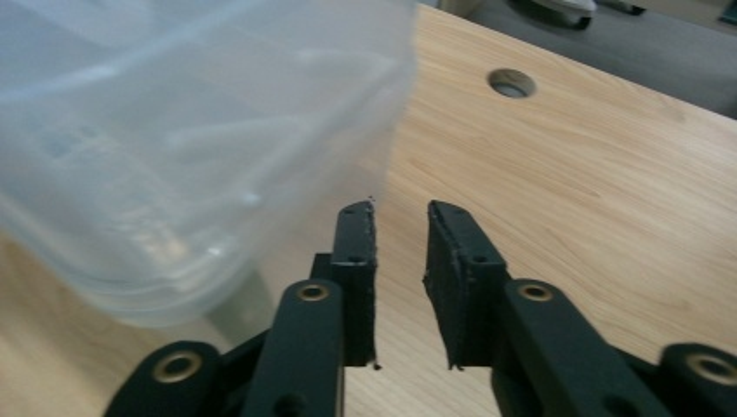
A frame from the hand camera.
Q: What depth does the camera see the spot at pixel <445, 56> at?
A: 405 mm, roughly.
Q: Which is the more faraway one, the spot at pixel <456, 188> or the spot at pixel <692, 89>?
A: the spot at pixel <692, 89>
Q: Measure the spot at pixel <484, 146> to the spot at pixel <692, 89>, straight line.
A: 1615 mm
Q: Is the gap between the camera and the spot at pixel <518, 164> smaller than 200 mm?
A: No.
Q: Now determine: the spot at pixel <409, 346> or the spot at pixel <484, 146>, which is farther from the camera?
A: The farther one is the spot at pixel <484, 146>.
